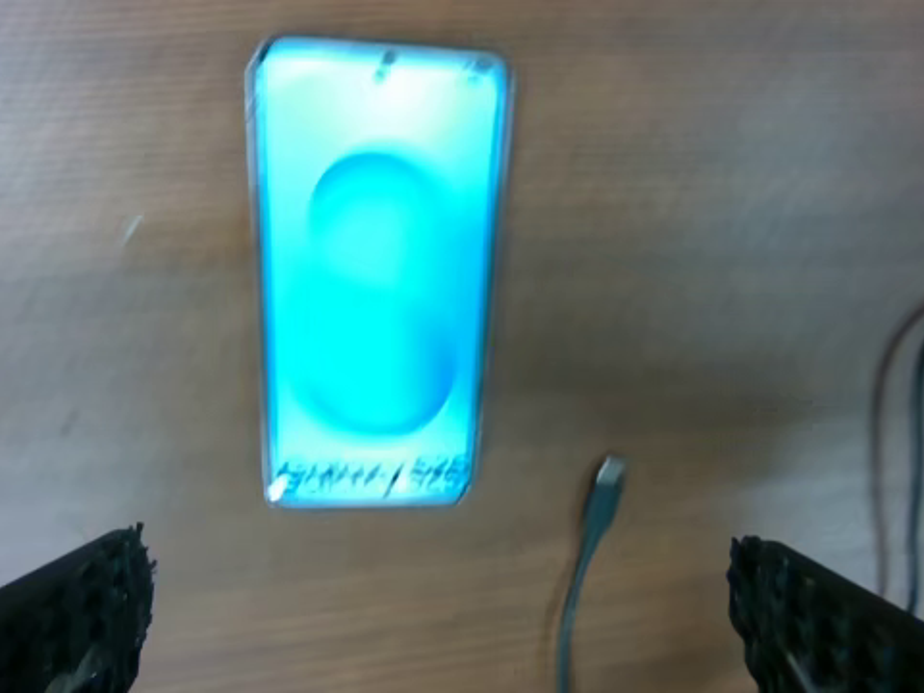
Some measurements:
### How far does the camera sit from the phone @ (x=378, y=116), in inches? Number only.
6.9

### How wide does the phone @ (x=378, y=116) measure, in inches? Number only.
2.8

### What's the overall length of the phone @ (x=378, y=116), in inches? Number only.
5.8

